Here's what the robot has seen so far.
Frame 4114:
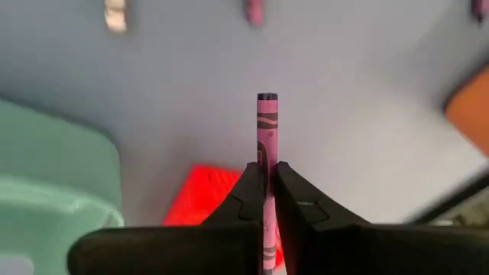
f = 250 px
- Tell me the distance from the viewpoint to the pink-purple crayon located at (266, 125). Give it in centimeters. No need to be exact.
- The pink-purple crayon located at (266, 125) sits 10cm from the camera.
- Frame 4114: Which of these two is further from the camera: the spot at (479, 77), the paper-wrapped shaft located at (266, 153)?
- Looking at the spot at (479, 77) and the paper-wrapped shaft located at (266, 153), the one further back is the spot at (479, 77).
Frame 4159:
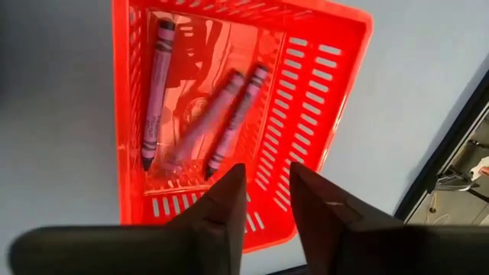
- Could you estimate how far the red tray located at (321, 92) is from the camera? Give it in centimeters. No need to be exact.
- The distance from the camera to the red tray located at (321, 92) is 15cm.
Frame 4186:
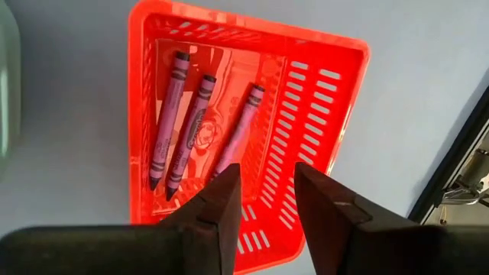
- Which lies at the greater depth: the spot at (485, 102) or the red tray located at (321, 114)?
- Out of the spot at (485, 102) and the red tray located at (321, 114), the one further from the camera is the spot at (485, 102).
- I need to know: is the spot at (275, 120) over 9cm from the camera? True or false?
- true
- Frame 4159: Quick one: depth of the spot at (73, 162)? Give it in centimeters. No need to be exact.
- In camera coordinates, the spot at (73, 162) has a depth of 15cm.
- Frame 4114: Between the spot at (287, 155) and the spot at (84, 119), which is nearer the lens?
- Of the spot at (84, 119) and the spot at (287, 155), the lower depth value goes to the spot at (84, 119).
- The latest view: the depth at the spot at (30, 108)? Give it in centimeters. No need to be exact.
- The scene depth at the spot at (30, 108) is 13cm.
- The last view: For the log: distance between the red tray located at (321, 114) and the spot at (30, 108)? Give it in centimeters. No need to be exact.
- The Euclidean distance from the red tray located at (321, 114) to the spot at (30, 108) measures 16cm.
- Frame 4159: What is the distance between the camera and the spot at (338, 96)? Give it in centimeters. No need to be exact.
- Seen from the camera, the spot at (338, 96) lies at a depth of 14cm.
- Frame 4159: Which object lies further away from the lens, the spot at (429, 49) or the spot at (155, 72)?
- Between the spot at (429, 49) and the spot at (155, 72), the one lying at greater depth is the spot at (429, 49).
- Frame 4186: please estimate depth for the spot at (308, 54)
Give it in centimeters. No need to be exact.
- From the look of it, the spot at (308, 54) is 15cm from the camera.
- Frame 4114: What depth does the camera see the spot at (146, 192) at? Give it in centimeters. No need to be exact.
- The photo places the spot at (146, 192) at a depth of 21cm.
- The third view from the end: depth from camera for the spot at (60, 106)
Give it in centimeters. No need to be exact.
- From the look of it, the spot at (60, 106) is 14cm from the camera.
